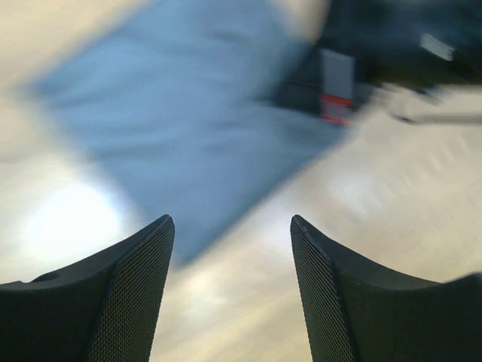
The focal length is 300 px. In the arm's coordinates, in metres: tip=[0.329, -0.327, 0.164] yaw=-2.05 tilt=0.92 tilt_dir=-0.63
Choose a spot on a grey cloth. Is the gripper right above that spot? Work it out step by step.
Grey cloth: pixel (164, 99)
Where the gripper would land: (209, 208)
Gap right in the picture ≈ -0.044 m
Gap up in the picture ≈ 0.104 m
Picture right, in the arm's axes = (cos(yaw), sin(yaw)) = (cos(-2.05), sin(-2.05)) = (-0.461, -0.887)
Picture up, in the arm's axes = (-sin(yaw), cos(yaw)) = (0.887, -0.461)
Move = gap right × picture right + gap up × picture up = -0.044 × (-0.461, -0.887) + 0.104 × (0.887, -0.461) = (0.113, -0.009) m
Target = tip + move = (0.329, -0.327) + (0.113, -0.009) = (0.442, -0.336) m
Length of the move = √(0.113² + (-0.009)²) = 0.113 m
Lined up (within 0.02 m)? 0.113 ≥ 0.02, so no
